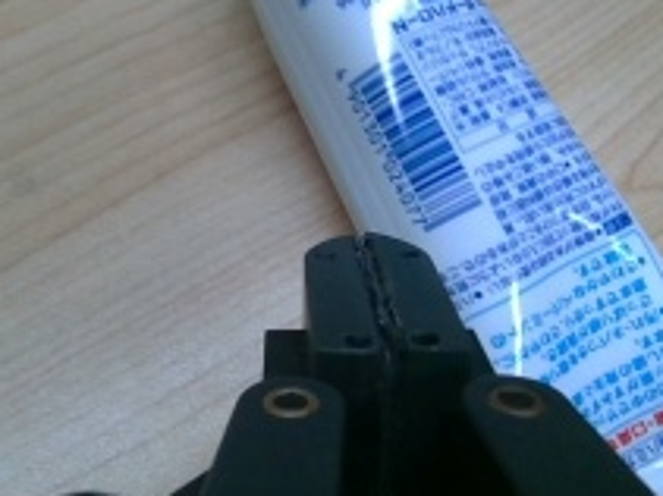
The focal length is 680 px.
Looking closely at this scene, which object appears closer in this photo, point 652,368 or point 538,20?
point 652,368

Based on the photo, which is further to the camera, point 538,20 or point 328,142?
point 538,20

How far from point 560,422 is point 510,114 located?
0.068m

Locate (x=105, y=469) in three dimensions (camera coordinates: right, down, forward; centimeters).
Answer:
(-4.2, 4.1, 12.2)

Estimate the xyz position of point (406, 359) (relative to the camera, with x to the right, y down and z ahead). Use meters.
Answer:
(0.008, 0.013, 0.077)

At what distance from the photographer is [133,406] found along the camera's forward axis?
4.98 inches

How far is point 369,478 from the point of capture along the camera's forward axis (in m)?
0.079

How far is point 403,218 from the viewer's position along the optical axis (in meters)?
0.124

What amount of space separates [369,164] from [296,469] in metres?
0.074

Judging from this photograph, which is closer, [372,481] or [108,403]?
[372,481]

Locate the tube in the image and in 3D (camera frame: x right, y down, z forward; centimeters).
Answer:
[469, 142], at (2.4, -1.8, 12.1)

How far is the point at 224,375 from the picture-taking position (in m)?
0.131

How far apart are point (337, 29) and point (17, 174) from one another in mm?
74

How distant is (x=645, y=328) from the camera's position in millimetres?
119

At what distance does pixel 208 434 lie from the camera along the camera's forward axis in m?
0.126

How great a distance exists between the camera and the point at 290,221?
0.145 meters

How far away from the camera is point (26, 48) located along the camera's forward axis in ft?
0.505

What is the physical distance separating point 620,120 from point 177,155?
0.338ft
